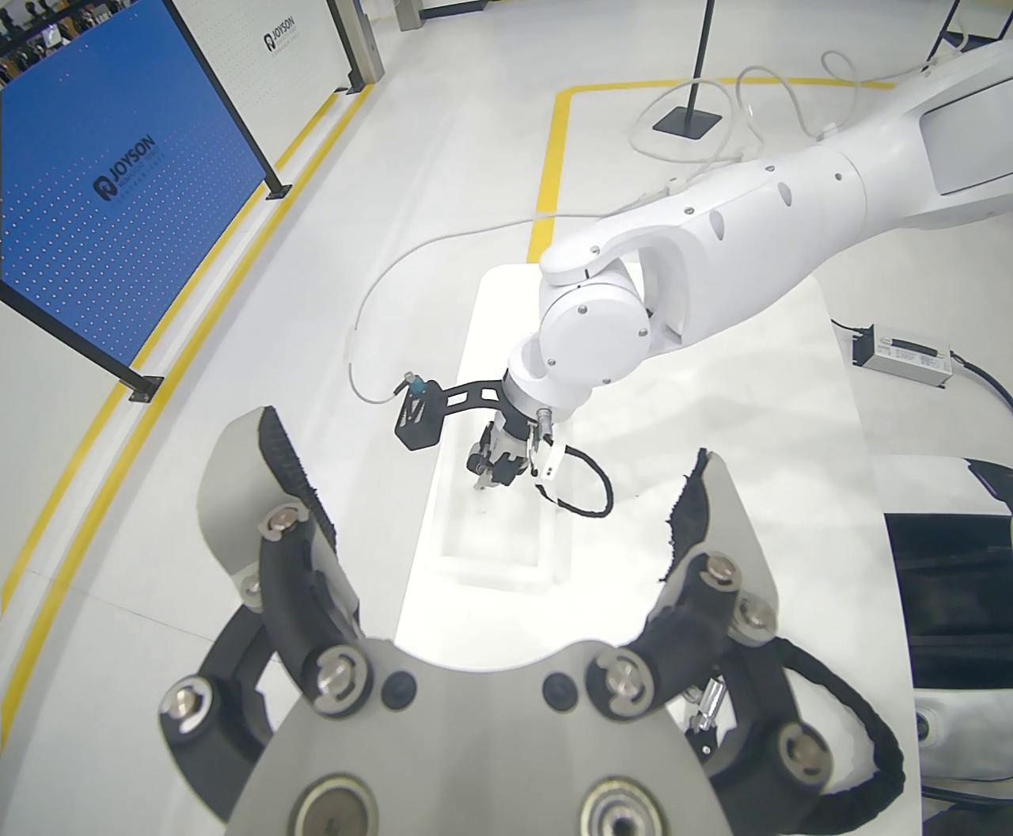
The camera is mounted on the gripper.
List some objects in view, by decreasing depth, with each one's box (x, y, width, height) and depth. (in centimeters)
1. black metal stand: [327, 0, 38, 94]; 300.1 cm
2. black metal stand: [163, 0, 129, 200]; 233.1 cm
3. white partition panel: [175, 0, 176, 164]; 220.0 cm
4. black metal stand: [653, 0, 69, 140]; 193.8 cm

